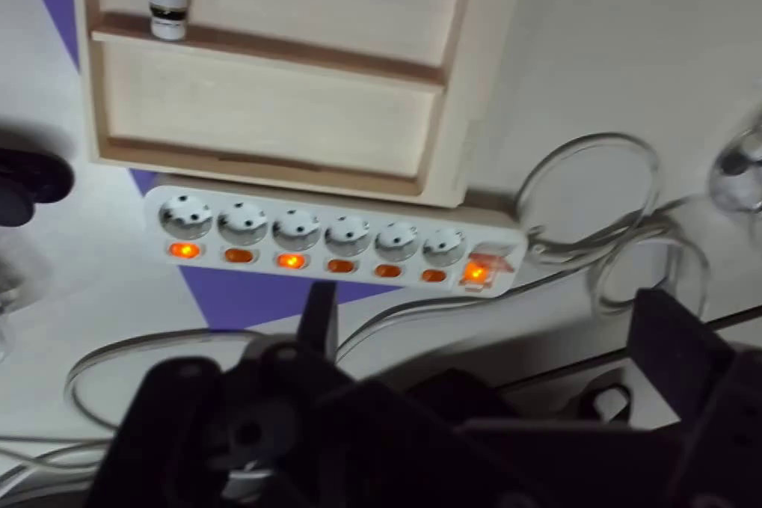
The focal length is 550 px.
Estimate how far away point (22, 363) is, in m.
0.515
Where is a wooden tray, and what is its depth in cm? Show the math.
Location: (316, 93)
Opposite edges: (83, 87), (490, 87)
Size in the image = 490 - 83 = 407 px
Real size: about 28.8 cm
Distance = focal length * real size / size in the image = 550 * 28.8 / 407 = 38.9 cm
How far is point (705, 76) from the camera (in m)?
0.466
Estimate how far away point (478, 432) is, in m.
0.093
